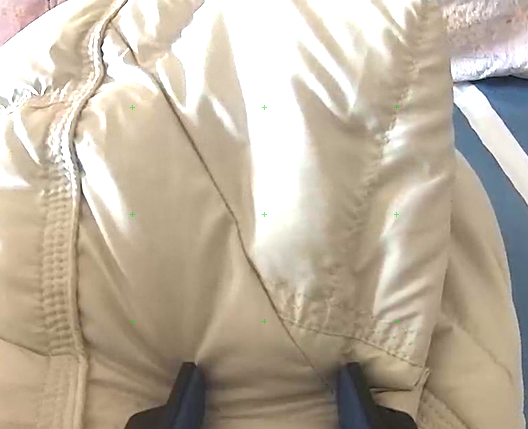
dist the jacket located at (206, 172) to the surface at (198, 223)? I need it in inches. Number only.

0.6

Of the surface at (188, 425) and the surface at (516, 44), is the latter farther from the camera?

yes

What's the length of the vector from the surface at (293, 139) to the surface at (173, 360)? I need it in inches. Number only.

2.7

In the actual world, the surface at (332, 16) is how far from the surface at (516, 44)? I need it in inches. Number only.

10.4

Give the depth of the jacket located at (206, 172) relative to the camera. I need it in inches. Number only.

4.6

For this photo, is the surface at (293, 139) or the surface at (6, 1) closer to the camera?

surface at (293, 139)

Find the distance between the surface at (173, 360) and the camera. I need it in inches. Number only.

4.4

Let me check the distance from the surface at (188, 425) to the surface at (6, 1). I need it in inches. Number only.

18.4

